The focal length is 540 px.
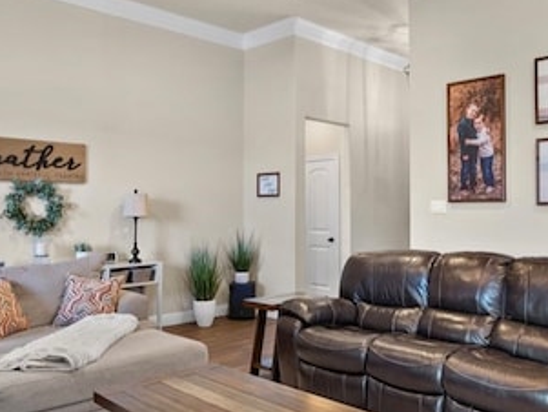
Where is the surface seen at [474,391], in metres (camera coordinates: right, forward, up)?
(0.98, 2.56, -0.90)

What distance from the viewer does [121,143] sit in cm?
550

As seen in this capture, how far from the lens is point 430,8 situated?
4.75m

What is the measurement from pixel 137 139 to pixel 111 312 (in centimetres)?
228

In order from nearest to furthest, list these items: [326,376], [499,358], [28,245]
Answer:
[499,358]
[326,376]
[28,245]

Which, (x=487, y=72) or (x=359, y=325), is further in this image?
(x=487, y=72)

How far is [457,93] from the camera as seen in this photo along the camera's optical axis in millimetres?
4541

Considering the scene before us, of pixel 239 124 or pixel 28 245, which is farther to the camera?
pixel 239 124

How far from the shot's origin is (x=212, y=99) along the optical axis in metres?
6.26

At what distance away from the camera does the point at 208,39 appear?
6222 mm

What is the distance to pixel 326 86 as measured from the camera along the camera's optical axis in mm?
6389

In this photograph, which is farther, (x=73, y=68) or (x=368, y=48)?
(x=368, y=48)

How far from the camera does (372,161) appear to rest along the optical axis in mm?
7064

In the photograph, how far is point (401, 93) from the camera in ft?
24.7

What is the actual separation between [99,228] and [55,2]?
6.91 feet

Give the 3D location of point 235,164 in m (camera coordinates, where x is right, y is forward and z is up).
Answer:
(-0.43, 6.50, 0.49)

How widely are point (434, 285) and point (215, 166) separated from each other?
3426mm

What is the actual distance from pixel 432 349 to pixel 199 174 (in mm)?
3846

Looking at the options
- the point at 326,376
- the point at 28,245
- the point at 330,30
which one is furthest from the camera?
the point at 330,30

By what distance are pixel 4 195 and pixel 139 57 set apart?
191cm

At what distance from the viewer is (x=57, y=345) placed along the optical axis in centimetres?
289

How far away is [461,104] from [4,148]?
391 cm

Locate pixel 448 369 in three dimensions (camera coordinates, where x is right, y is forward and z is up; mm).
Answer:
(893, 2679, -824)
